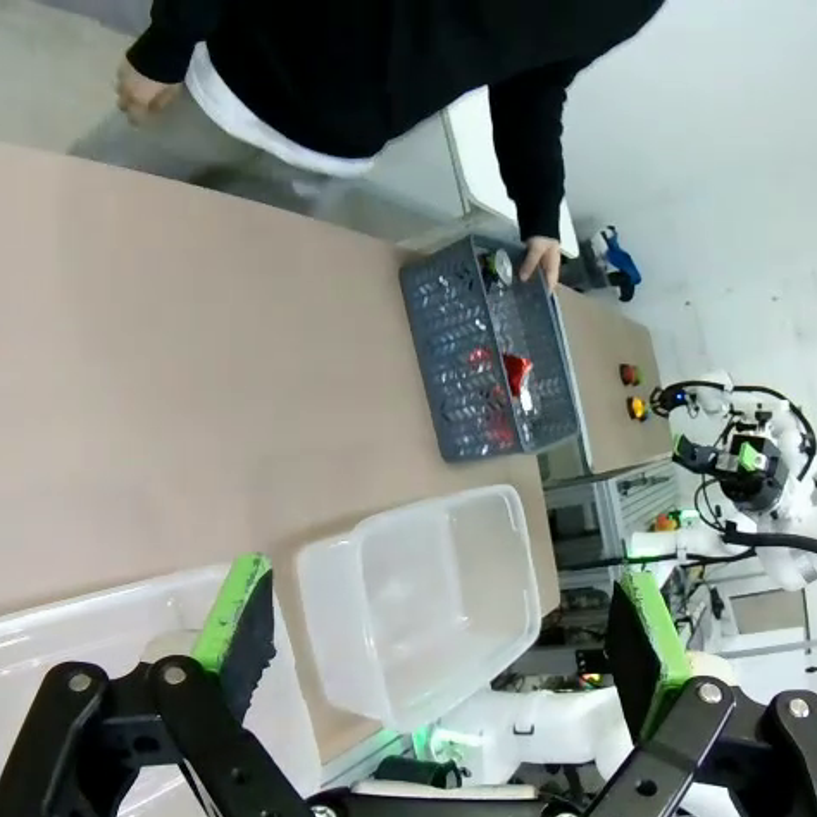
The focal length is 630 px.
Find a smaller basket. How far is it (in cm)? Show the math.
Location: (473, 319)
Edges: (464, 240), (513, 453)
Apparent size = sqrt((513 - 464)^2 + (453 - 240)^2) = 219 px
Actual size ≈ 28.1 cm
Depth = focal length * actual size / apparent size = 630 * 28.1 / 219 = 80.8 cm
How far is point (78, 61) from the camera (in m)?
1.338
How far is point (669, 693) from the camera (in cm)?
10.3
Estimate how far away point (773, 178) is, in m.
2.395
